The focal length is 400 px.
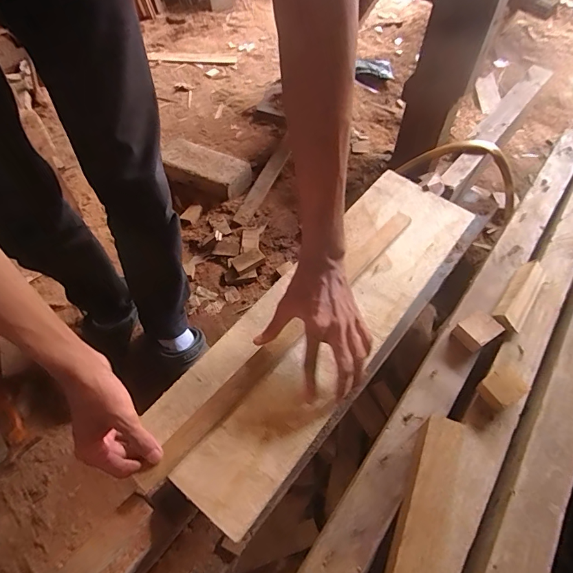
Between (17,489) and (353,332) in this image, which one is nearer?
(353,332)

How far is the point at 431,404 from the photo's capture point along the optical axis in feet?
1.60

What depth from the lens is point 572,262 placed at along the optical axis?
2.067ft

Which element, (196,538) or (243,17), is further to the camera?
(243,17)

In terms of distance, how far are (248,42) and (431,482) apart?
2.17 metres

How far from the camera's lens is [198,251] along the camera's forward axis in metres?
1.17

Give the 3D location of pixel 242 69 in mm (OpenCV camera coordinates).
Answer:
(-205, -1002, 1842)

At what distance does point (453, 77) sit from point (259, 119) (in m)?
0.71

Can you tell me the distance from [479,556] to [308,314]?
0.30 meters

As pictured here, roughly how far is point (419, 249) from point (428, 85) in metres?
0.83

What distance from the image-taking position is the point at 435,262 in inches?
24.00

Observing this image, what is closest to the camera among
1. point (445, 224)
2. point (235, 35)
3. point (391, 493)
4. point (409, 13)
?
point (391, 493)

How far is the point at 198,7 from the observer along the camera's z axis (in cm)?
210.8

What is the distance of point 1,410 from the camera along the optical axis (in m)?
0.83

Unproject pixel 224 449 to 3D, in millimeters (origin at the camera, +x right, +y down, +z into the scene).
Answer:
(-69, 181, 443)

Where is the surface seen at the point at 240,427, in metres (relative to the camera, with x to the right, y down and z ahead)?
(-0.052, 0.162, 0.459)

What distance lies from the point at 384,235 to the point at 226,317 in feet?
1.79

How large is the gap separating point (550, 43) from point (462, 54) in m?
1.54

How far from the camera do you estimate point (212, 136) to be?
152.4cm

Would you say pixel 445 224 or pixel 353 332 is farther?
pixel 445 224

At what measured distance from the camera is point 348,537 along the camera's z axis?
40.7cm

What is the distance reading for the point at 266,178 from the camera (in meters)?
1.33

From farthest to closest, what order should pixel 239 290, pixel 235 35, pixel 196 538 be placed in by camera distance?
pixel 235 35 → pixel 239 290 → pixel 196 538
